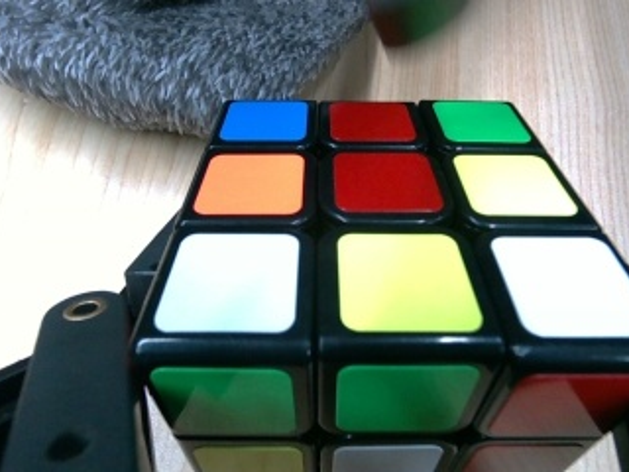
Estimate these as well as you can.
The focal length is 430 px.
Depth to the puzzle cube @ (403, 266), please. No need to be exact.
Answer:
55 mm.
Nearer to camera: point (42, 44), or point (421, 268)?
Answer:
Closer: point (421, 268)
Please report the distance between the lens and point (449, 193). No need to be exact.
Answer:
It's 65 mm away.
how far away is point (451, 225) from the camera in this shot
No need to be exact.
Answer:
It's about 63 mm away.
